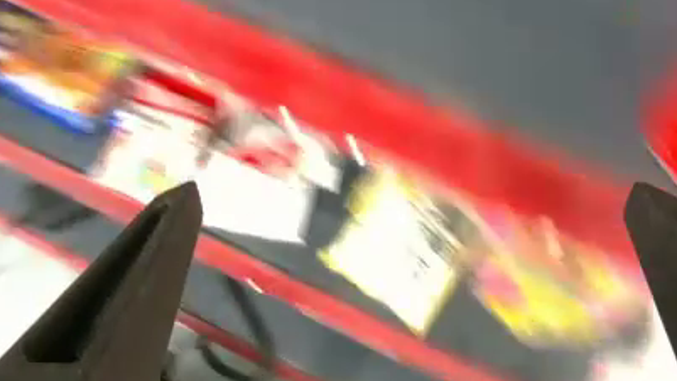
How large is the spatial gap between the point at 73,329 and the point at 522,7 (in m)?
0.28

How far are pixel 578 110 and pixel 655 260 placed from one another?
0.18 metres

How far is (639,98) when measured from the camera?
10.69 inches

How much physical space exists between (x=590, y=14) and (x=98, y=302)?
0.29 m

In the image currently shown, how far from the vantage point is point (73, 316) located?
0.08 m

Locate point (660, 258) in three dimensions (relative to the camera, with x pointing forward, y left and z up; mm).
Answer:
(105, -64, -14)

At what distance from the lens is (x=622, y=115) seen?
0.27 meters

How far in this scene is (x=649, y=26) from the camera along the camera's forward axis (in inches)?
11.11

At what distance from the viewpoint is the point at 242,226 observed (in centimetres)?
65.4

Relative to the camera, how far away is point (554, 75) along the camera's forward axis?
0.910 ft

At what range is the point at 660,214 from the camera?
0.345ft

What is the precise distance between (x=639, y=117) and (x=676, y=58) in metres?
0.04

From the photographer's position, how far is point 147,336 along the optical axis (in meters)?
0.10

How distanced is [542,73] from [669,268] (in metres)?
0.20

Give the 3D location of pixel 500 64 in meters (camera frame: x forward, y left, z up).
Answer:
(0.280, -0.083, 0.064)

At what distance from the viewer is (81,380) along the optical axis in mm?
73

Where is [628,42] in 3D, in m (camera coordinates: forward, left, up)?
(0.281, -0.151, 0.077)
